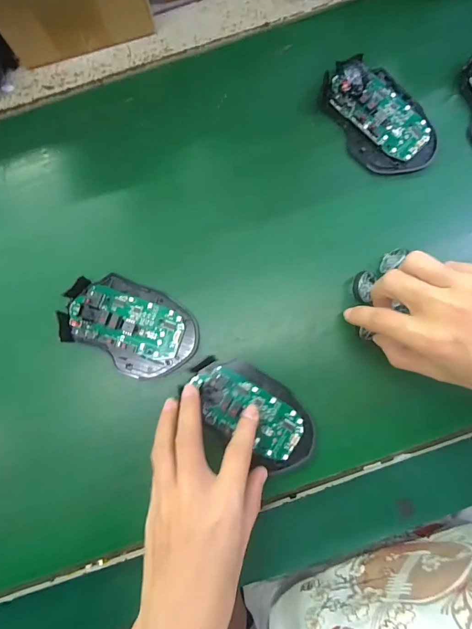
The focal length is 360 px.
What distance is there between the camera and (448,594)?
0.211 m

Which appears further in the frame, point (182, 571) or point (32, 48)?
point (32, 48)

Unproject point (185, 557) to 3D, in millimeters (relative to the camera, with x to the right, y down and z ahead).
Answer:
(-31, 149, 214)

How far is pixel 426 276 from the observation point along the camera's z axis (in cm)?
23.1

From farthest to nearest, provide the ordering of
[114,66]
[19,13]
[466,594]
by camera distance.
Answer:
[114,66]
[19,13]
[466,594]

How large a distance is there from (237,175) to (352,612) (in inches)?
18.59

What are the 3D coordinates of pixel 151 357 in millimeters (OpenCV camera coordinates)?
(-73, 38, 305)

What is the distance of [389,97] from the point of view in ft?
1.060

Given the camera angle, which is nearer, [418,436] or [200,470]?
[200,470]

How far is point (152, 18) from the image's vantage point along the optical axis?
13.58 inches

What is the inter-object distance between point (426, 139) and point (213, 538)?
14.20 inches

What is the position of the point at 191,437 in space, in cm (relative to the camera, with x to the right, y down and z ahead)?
(-3.2, 8.8, 25.1)

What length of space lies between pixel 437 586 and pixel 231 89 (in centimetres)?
49.0

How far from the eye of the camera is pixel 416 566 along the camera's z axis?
0.821 feet

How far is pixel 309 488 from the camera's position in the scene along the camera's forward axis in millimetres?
299

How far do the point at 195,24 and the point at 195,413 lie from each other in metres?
0.363

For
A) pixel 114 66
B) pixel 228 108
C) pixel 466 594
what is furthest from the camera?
pixel 228 108

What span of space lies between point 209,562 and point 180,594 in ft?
0.076

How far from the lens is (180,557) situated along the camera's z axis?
215 mm

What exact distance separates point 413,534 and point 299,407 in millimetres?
155

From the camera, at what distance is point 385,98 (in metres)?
0.322

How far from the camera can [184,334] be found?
0.307 m
